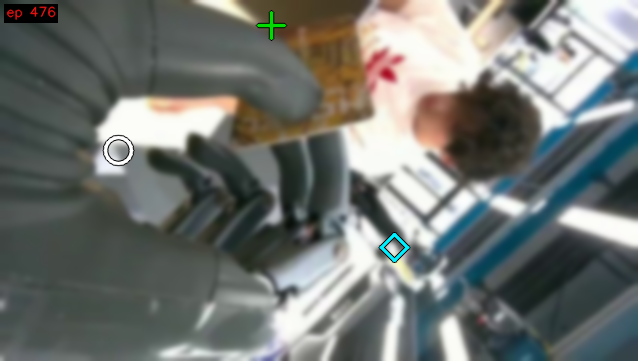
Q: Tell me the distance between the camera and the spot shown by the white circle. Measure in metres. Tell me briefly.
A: Maybe 1.61 m.
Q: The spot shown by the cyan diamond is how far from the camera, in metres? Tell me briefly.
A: Roughly 1.95 m.
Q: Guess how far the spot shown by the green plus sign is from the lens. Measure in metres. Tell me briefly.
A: Maybe 0.32 m.
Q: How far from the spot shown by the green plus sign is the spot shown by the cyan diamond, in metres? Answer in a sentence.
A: It's about 1.78 m.
